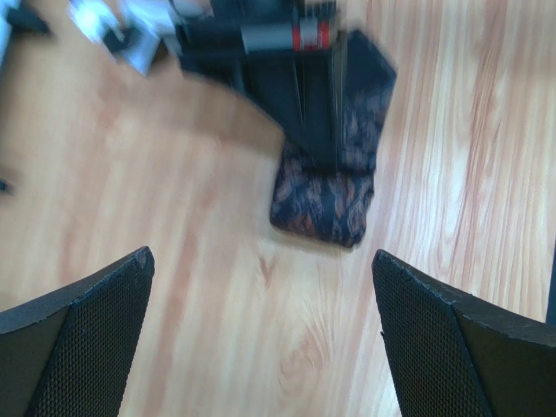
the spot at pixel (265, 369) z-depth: 27.6 cm
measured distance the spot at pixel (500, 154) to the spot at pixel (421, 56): 9.9 cm
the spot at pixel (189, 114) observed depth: 31.0 cm
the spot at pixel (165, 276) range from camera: 29.1 cm
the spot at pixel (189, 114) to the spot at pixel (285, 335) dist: 19.2 cm
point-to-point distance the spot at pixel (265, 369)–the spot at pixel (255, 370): 0.8 cm
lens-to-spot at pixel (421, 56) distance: 30.8 cm
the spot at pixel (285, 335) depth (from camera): 28.0 cm
